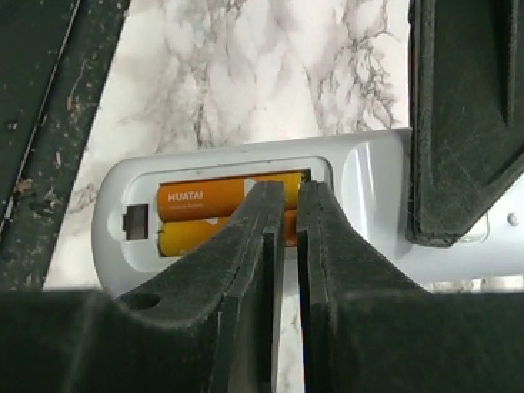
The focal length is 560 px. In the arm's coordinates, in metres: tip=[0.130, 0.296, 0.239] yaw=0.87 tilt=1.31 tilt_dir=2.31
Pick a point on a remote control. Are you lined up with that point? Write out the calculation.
Remote control: pixel (369, 169)
Where the gripper would land, going straight down: (144, 292)
Offset right in the picture ≈ 0.021 m
Offset up in the picture ≈ 0.008 m
Picture right, in the arm's axes = (cos(yaw), sin(yaw)) = (cos(0.87), sin(0.87)) = (0.645, 0.764)
Picture up, in the arm's axes = (-sin(yaw), cos(yaw)) = (-0.764, 0.645)
Move = offset right · picture right + offset up · picture up = 0.021 · (0.645, 0.764) + 0.008 · (-0.764, 0.645) = (0.007, 0.021) m
Goal = tip + move = (0.130, 0.296) + (0.007, 0.021) = (0.137, 0.317) m
Length of the move = √(0.007² + 0.021²) = 0.022 m
Lined up (within 0.02 m)? 0.022 ≥ 0.02, so no
